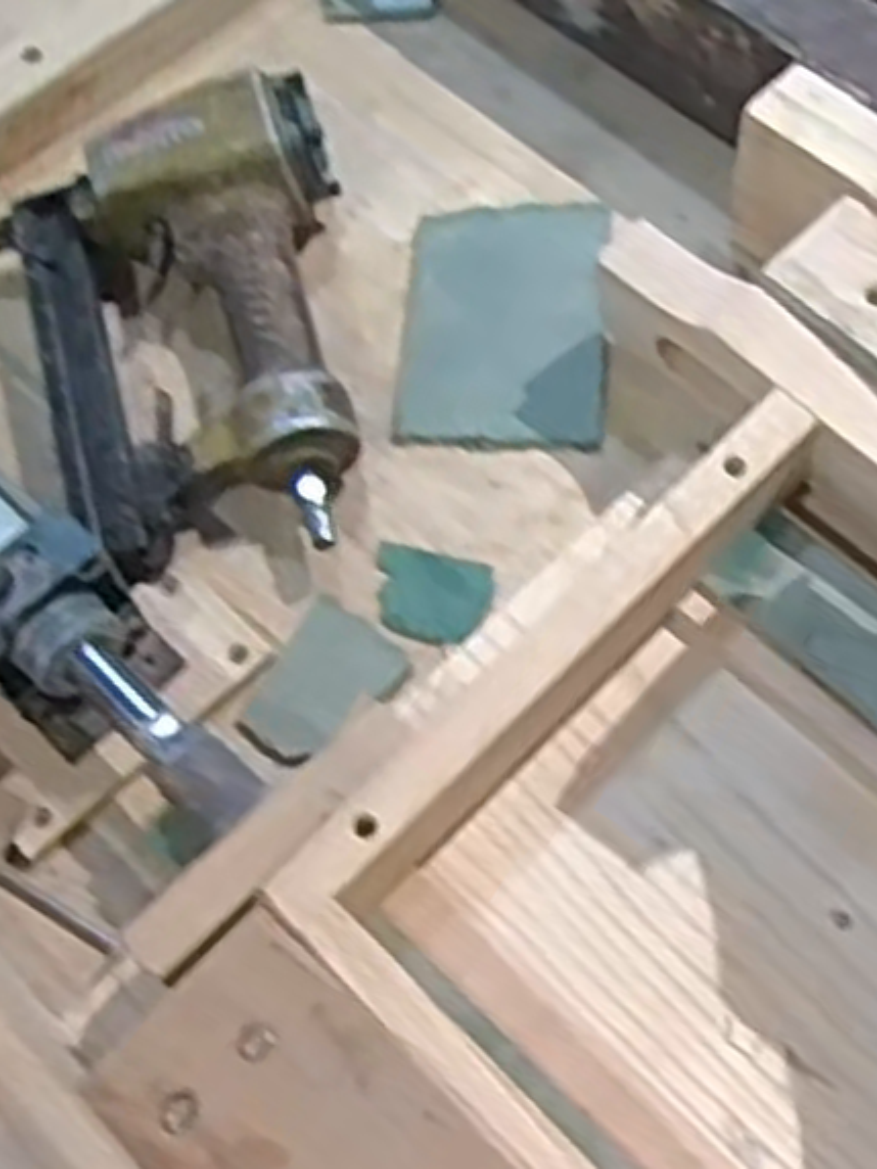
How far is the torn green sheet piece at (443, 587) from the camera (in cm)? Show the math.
Edges: (377, 594), (495, 594)
Actual span: about 4.9 cm
Span in pixels = 495 - 377 = 118 px
Focal length: about 1440 px
Distance from the camera = focal length * actual span / span in pixels = 1440 * 4.9 / 118 = 59.8 cm
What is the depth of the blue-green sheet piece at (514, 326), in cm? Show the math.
Edges: (502, 207), (502, 449)
Actual span: about 11.1 cm
Span in pixels = 449 - 207 = 242 px
Distance from the camera = focal length * actual span / span in pixels = 1440 * 11.1 / 242 = 66.0 cm
